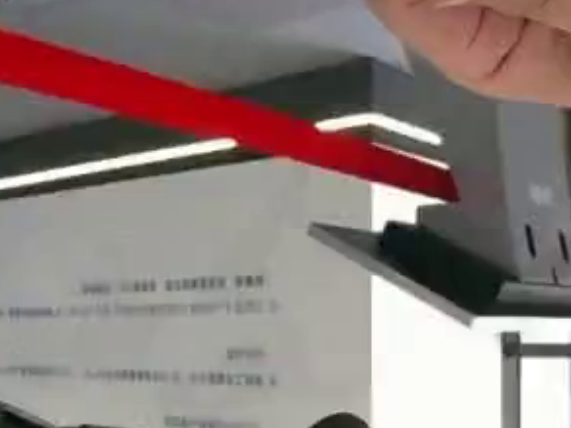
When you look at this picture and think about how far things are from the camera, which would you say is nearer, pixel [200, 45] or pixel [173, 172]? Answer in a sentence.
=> For pixel [200, 45] versus pixel [173, 172], closer to the camera is pixel [200, 45].
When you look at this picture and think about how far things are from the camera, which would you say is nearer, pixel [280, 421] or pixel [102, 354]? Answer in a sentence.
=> For pixel [280, 421] versus pixel [102, 354], closer to the camera is pixel [280, 421].
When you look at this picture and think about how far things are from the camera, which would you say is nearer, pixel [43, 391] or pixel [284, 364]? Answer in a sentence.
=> For pixel [43, 391] versus pixel [284, 364], closer to the camera is pixel [284, 364].
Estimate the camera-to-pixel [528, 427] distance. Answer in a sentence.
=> The depth of pixel [528, 427] is 362 centimeters.
